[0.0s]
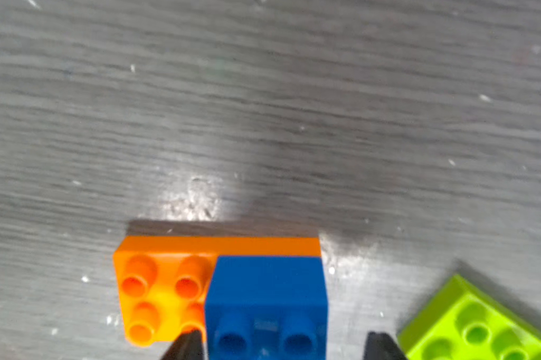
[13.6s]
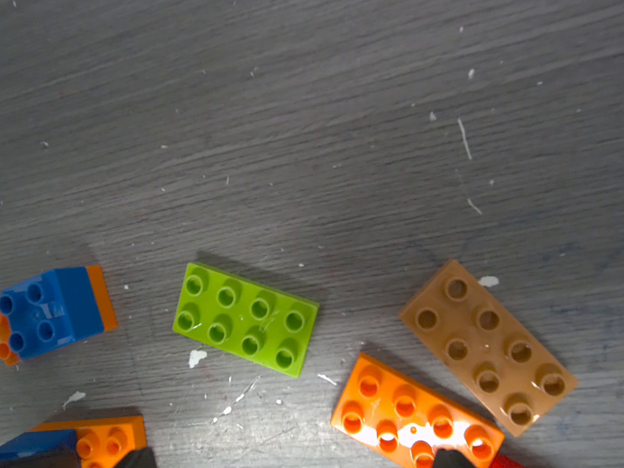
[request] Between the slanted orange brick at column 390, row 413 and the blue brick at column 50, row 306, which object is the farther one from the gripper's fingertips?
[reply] The blue brick
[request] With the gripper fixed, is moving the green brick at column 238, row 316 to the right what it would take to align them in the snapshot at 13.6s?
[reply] Yes
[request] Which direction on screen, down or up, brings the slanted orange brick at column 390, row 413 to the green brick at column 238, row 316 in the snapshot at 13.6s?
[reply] Up
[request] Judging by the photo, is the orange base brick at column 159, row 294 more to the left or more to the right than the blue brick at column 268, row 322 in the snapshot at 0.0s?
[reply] Left
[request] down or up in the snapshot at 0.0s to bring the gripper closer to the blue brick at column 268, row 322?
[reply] Up
